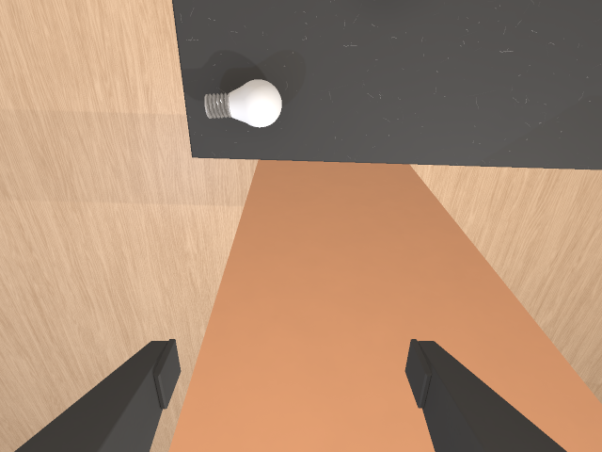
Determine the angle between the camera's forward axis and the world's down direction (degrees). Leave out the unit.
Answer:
30
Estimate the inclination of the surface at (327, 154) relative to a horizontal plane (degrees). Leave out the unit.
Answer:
0
